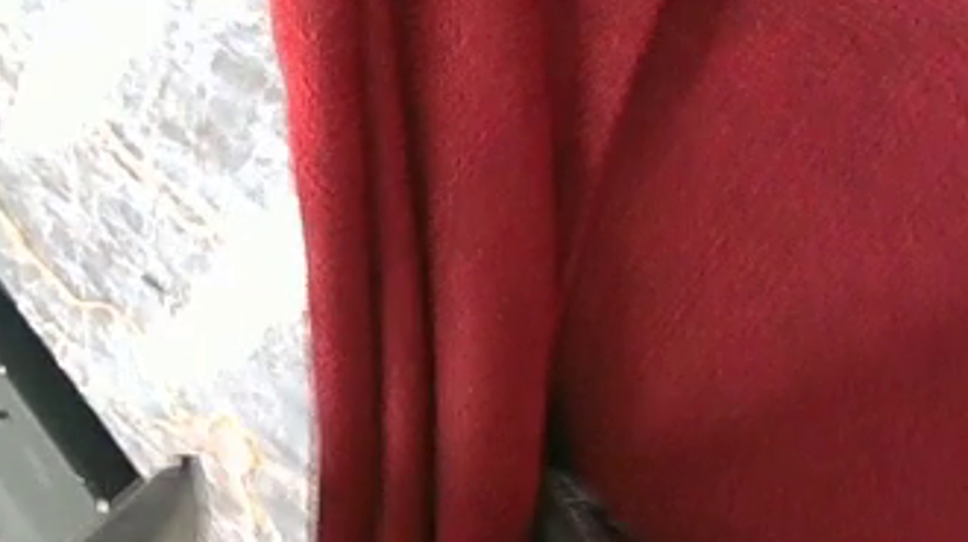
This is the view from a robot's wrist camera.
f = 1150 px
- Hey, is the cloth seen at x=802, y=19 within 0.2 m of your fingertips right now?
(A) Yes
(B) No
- (A)
